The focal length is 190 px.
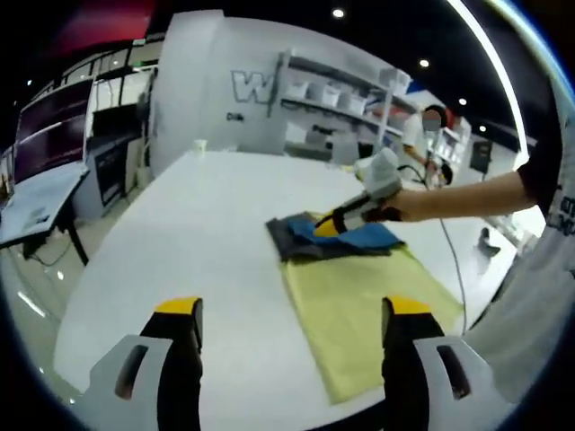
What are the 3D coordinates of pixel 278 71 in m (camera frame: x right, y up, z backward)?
(-0.186, 2.084, -2.175)

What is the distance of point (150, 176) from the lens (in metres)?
2.007

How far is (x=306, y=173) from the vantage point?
2.943 feet

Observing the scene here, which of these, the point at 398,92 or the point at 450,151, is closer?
the point at 398,92

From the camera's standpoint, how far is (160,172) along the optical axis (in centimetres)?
213.4

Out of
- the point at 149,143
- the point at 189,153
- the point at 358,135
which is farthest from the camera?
the point at 358,135

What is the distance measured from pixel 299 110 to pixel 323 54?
109.0 centimetres

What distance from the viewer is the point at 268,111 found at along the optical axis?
8.097 ft

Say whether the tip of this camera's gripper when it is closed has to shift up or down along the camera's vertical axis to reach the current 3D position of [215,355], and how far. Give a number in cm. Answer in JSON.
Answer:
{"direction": "down", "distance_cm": 12.2}

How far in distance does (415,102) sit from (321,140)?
239.4 cm

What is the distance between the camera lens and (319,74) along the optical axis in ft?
7.638

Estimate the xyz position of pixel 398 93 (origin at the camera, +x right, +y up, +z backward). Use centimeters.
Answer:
(165.1, 189.4, -217.2)

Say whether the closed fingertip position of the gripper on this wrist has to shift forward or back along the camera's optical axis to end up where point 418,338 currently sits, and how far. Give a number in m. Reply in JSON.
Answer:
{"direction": "back", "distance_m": 0.068}

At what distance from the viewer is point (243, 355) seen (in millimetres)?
187

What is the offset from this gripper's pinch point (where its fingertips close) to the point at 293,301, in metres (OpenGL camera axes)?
(0.005, -0.083, -0.155)

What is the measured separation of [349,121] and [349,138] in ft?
2.898

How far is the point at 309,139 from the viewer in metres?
2.800

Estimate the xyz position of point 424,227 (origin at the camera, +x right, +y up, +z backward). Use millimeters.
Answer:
(533, -46, -635)

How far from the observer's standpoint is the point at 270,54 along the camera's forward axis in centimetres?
200.5

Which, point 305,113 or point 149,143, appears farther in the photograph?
point 305,113

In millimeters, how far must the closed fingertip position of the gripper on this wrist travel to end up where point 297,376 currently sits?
154

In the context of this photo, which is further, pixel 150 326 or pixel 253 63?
pixel 253 63

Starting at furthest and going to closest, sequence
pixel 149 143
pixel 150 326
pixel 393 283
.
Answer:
pixel 149 143, pixel 393 283, pixel 150 326

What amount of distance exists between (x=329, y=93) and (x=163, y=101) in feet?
6.910

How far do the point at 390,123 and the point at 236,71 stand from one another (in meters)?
2.544

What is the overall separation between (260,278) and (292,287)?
0.057 meters

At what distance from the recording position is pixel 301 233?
428 millimetres
